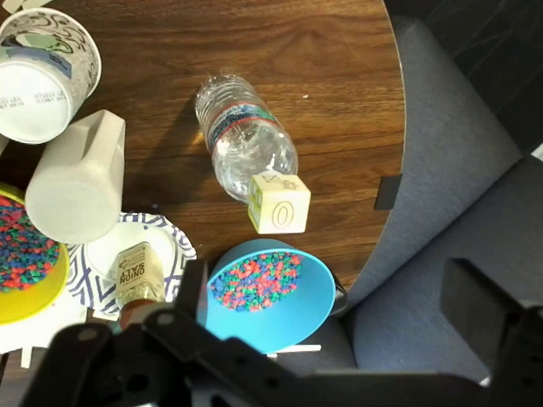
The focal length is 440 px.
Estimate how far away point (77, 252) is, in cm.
49.9
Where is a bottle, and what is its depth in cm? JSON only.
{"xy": [250, 147], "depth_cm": 31.4}
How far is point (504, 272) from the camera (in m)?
1.356
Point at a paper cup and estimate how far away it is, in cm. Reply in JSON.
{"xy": [40, 79], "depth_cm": 30.4}
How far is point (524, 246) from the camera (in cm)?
135.7
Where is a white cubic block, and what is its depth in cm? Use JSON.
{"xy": [279, 193], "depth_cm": 26.4}
